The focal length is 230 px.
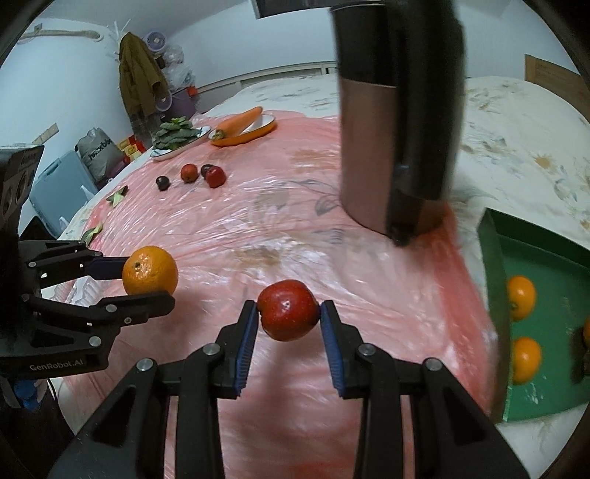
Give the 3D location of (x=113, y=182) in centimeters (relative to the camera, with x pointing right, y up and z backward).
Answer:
(-58.4, 21.6, -56.6)

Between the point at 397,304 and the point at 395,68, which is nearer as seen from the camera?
the point at 395,68

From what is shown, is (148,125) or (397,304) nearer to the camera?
(397,304)

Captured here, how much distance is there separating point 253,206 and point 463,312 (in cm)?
25.1

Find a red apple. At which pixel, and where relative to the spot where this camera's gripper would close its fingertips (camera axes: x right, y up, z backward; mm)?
(288, 310), offset (-1, 6, 23)

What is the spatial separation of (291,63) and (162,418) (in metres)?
2.128

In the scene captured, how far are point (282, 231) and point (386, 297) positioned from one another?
0.125 meters

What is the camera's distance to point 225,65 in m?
1.536

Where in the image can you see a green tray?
(546, 369)

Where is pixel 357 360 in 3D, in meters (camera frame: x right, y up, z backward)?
(0.026, -0.042, -0.074)

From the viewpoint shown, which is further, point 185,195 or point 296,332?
point 185,195

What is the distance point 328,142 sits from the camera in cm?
36.4

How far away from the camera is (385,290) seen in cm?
17.3

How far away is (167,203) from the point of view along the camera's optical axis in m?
0.336

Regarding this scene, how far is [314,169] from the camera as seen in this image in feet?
1.048

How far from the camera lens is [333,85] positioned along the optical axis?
0.821 m

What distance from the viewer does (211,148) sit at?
1.537 feet

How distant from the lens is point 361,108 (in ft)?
0.530

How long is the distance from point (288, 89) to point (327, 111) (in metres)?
0.511
